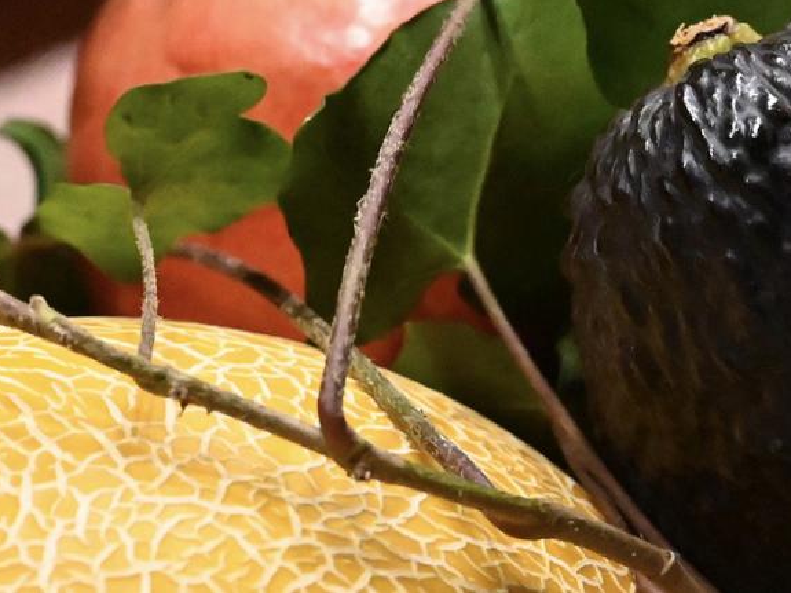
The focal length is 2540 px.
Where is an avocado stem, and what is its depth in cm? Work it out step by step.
Position in the image: (705, 41)
Endpoints: (669, 61), (746, 22)
Size in pixels = √((746 - 669)² + (61 - 22)²) = 86 px
Real size ≈ 1.0 cm
Depth = focal length · real size / size in pixels = 2540 · 1.0 / 86 = 29.5 cm
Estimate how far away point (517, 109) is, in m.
0.323
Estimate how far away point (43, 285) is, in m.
0.373
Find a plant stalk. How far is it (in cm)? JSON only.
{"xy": [312, 438], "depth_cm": 26.3}
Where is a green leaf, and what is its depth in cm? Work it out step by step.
Position in the image: (457, 158)
Endpoints: (329, 311), (577, 6)
Size in pixels = √((577 - 329)² + (311 - 6)²) = 393 px
Real size ≈ 5.0 cm
Depth = focal length · real size / size in pixels = 2540 · 5.0 / 393 = 32.3 cm
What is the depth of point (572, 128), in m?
0.328
